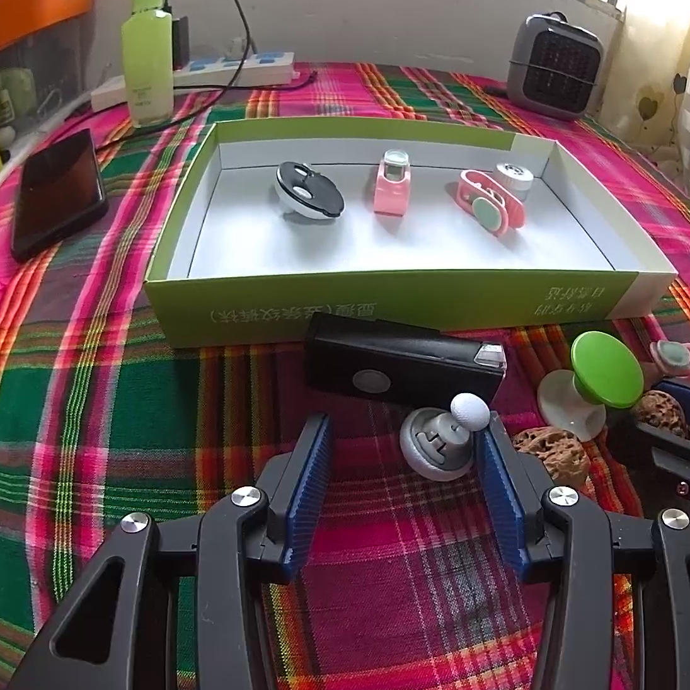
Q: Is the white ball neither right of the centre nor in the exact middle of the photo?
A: No.
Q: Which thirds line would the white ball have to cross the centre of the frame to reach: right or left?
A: Left.
